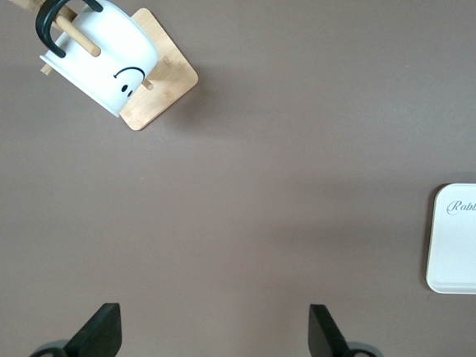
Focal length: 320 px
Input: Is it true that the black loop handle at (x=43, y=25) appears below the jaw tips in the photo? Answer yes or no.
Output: No.
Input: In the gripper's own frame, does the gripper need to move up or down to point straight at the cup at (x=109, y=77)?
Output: Up.
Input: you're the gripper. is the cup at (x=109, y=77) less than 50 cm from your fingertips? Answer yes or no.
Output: Yes.
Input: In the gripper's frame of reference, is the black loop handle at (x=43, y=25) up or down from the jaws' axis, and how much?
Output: 20.7 cm up.
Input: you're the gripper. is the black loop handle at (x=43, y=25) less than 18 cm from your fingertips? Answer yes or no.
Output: No.
